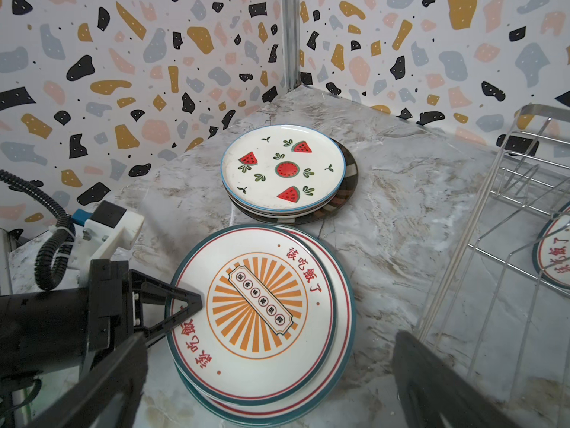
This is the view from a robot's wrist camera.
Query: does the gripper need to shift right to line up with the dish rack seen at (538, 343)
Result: Yes.
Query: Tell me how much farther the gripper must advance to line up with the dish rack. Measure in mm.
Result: 108
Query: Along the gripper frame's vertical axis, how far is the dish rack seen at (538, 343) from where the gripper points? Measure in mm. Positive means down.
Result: 145
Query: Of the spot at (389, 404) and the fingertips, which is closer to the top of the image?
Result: The fingertips.
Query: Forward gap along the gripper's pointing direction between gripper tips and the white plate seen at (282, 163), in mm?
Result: 351
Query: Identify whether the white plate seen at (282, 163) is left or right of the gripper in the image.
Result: right
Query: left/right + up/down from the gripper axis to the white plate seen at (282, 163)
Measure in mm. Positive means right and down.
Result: (16, 47)
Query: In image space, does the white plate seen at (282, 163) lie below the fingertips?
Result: No.
